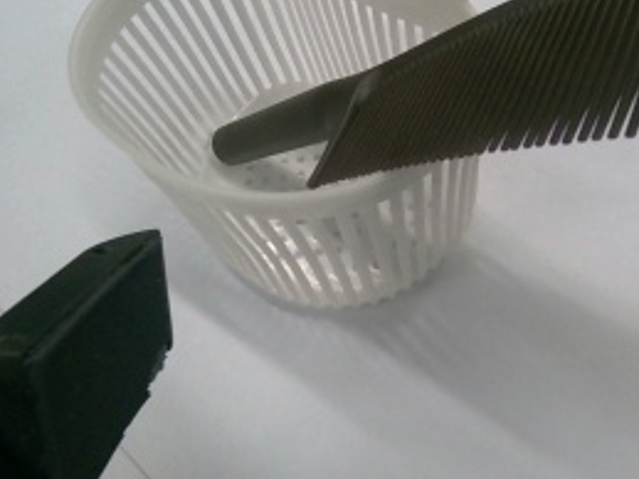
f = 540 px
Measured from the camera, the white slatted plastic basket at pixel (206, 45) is 9.0 in away.
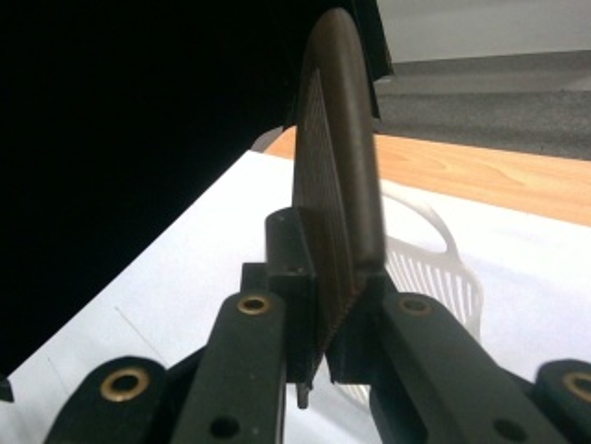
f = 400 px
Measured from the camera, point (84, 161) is 39.5 in away.
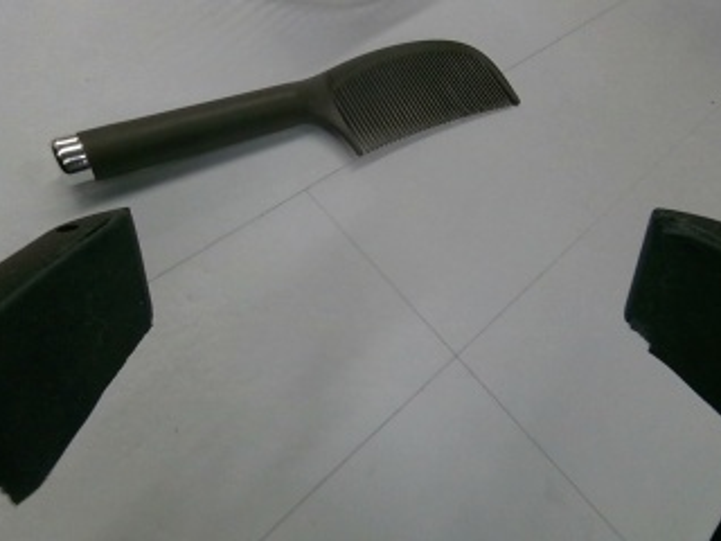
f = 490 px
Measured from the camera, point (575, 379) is 7.7 in away.
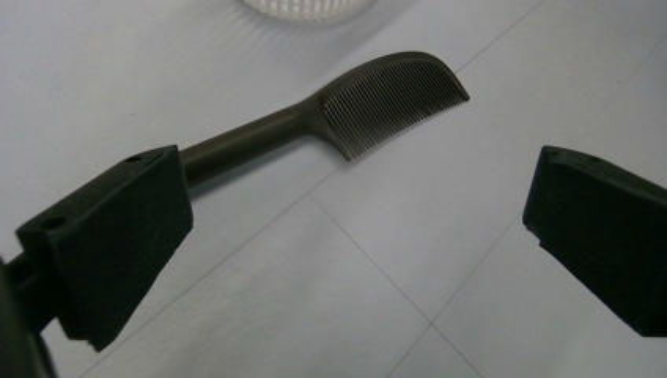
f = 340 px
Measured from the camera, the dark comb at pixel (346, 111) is 8.0 in away.
